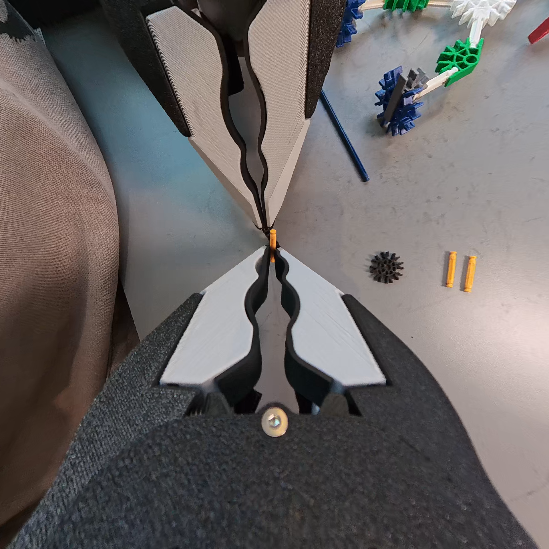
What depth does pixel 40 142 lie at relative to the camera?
0.136 metres

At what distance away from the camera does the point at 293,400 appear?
0.553ft

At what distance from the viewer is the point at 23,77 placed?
0.474ft

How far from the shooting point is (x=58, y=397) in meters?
0.165

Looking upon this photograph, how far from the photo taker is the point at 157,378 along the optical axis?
0.212ft

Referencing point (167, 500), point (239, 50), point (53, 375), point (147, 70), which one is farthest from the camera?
point (53, 375)

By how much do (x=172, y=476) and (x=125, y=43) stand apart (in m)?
0.144

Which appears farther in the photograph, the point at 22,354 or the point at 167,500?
the point at 22,354

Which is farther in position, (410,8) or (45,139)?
(410,8)

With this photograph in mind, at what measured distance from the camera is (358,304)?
92mm

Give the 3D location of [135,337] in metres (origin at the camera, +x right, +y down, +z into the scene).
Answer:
(-0.110, 0.050, 0.183)

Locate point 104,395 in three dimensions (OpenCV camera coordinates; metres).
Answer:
(-0.045, 0.032, 0.061)

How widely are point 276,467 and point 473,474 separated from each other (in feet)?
0.134

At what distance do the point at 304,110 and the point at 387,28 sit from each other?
5.77 inches

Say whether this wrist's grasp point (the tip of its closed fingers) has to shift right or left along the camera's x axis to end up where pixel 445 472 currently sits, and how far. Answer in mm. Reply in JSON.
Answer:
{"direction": "right", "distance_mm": 35}

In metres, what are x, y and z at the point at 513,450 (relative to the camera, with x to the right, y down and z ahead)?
(0.164, 0.121, 0.158)

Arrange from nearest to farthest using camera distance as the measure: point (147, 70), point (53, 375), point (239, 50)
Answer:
1. point (147, 70)
2. point (239, 50)
3. point (53, 375)

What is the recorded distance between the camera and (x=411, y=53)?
0.173 meters

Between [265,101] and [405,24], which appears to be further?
[405,24]

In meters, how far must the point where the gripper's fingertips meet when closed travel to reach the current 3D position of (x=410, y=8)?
0.201

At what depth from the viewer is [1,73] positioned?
134 millimetres

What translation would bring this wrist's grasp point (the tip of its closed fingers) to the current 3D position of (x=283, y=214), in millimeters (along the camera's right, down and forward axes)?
(7, -31, 22)

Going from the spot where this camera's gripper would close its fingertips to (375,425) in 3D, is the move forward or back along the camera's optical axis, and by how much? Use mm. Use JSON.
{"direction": "back", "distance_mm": 101}

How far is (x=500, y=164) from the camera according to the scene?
0.546 ft

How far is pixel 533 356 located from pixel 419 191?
13.9cm

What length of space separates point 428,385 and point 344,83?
20.9cm

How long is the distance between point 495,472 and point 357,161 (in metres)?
0.238
